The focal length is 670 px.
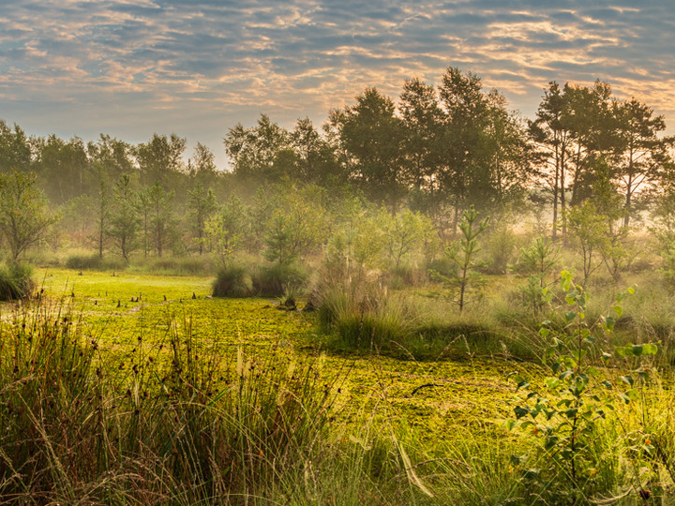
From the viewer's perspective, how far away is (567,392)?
12.2ft

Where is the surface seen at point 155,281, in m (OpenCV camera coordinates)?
(-5.16, 0.80, 18.06)

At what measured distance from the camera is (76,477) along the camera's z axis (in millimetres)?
2593

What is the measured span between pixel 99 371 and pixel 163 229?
3237cm

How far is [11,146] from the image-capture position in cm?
6227

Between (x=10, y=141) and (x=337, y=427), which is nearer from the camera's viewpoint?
(x=337, y=427)

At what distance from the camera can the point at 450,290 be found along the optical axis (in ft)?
57.0

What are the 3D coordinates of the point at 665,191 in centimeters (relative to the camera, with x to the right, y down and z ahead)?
(1080, -200, 2604)

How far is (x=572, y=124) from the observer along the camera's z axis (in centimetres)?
3956

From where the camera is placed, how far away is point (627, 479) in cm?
328

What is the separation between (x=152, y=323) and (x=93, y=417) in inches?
191

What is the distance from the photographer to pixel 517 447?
12.4ft

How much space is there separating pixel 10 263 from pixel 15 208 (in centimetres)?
877

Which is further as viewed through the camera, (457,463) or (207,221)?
(207,221)

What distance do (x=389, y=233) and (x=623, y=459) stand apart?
20.6 metres

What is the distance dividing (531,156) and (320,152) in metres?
13.0

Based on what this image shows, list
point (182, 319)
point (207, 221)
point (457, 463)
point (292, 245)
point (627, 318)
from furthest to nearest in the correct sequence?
point (207, 221) > point (292, 245) > point (627, 318) > point (182, 319) > point (457, 463)

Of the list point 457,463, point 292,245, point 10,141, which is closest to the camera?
point 457,463

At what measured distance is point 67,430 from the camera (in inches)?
107

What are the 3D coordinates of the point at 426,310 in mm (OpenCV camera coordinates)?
(1218, 886, 10466)

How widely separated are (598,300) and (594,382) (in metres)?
10.7

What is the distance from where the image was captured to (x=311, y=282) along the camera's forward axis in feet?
44.8

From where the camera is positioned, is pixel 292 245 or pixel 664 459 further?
pixel 292 245
